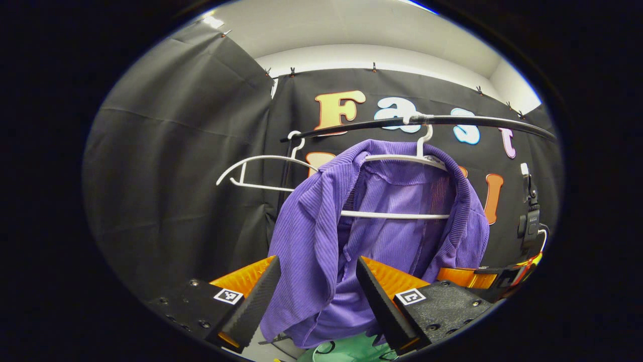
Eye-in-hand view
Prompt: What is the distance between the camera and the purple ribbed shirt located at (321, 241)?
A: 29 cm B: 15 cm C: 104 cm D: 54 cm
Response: B: 15 cm

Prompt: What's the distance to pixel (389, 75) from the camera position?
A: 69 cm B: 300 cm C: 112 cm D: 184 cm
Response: A: 69 cm

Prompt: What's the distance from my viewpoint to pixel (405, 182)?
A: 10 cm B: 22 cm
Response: B: 22 cm

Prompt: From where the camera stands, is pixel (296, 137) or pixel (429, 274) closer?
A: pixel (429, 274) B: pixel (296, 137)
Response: A: pixel (429, 274)

